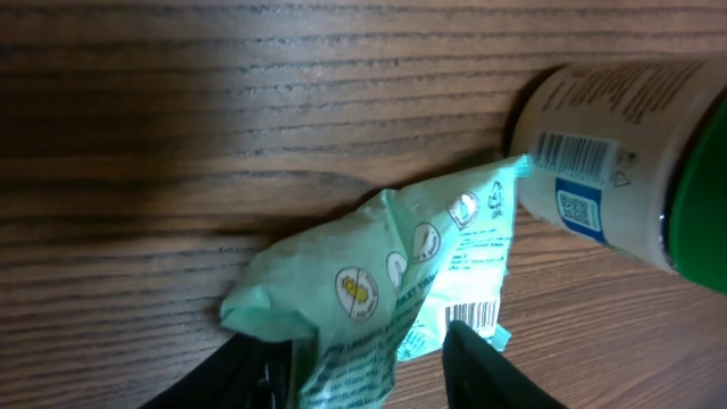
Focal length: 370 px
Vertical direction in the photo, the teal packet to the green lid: up.
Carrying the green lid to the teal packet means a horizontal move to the left in the frame.
